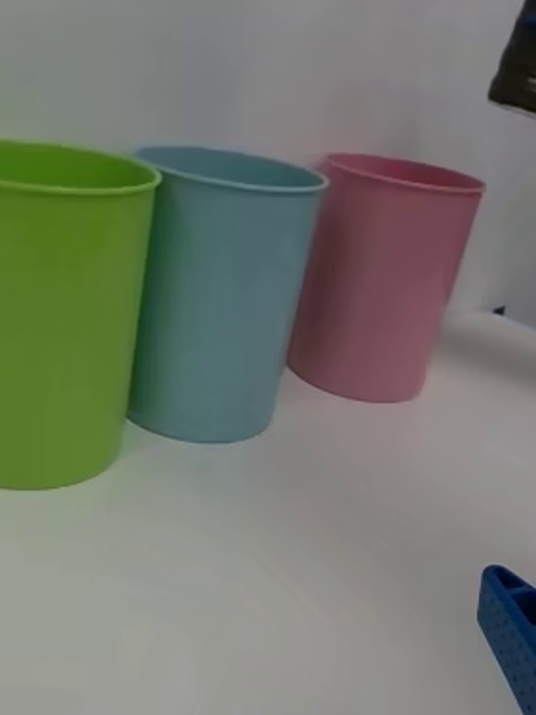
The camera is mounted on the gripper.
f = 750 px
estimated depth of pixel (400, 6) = 0.734 metres
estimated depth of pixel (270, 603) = 0.445 metres
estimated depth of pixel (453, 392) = 0.786 metres
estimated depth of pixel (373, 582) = 0.479 metres
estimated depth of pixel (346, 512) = 0.549 metres
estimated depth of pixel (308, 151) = 0.734 metres
